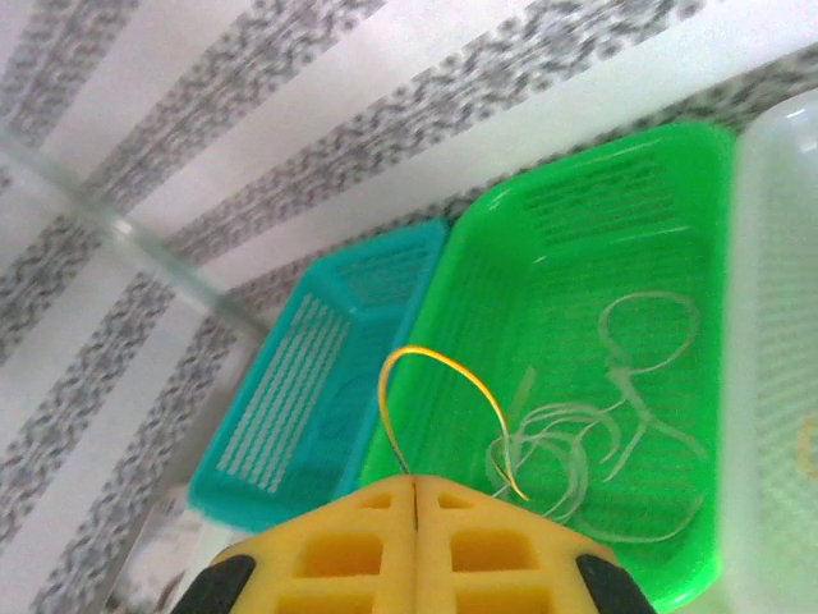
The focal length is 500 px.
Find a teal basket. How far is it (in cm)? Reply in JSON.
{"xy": [285, 453], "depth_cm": 62.4}
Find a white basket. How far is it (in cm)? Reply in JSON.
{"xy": [771, 351], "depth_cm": 27.2}
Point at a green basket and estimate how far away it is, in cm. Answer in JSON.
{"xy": [615, 220], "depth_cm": 48.8}
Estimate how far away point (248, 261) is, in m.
0.794
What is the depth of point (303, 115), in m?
0.537
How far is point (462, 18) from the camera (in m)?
0.412
